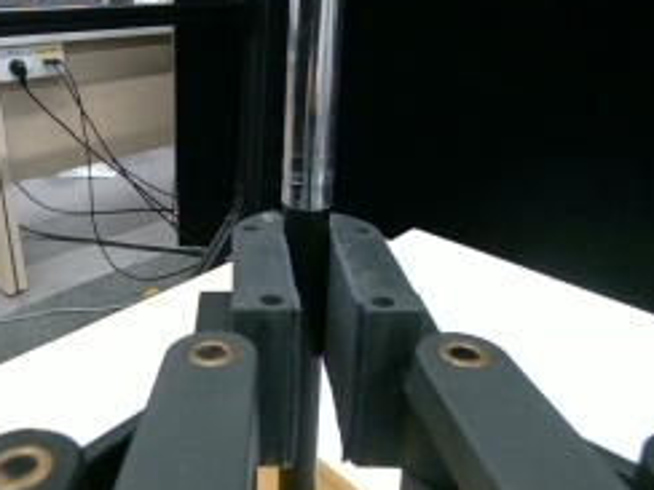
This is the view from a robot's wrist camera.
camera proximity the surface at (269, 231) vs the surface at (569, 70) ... the surface at (269, 231)
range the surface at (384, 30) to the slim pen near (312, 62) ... 114.2cm
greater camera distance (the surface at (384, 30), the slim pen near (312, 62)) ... the surface at (384, 30)
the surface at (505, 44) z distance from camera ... 103.3cm
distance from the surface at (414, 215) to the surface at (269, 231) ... 117.1cm
